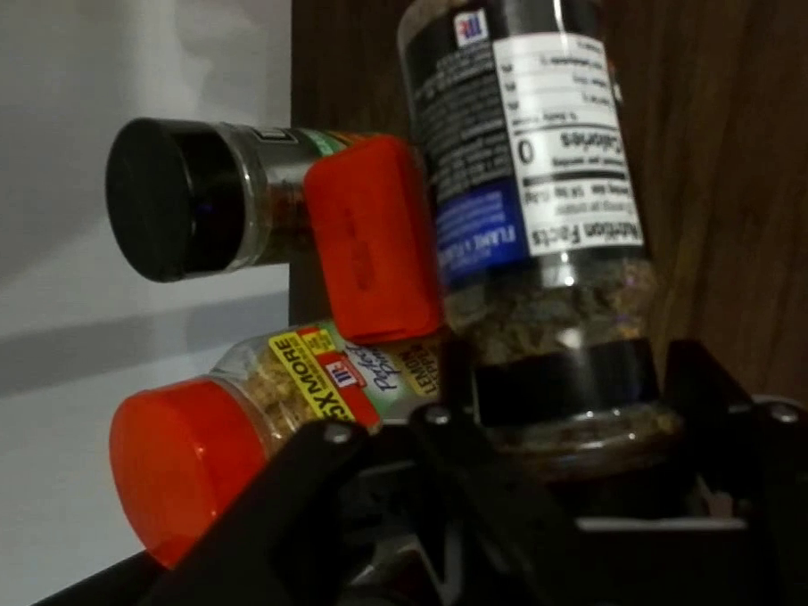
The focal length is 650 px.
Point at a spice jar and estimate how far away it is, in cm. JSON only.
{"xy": [199, 430], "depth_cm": 18.4}
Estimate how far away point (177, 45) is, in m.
0.392
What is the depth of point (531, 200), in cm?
13.6
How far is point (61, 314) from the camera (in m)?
0.380
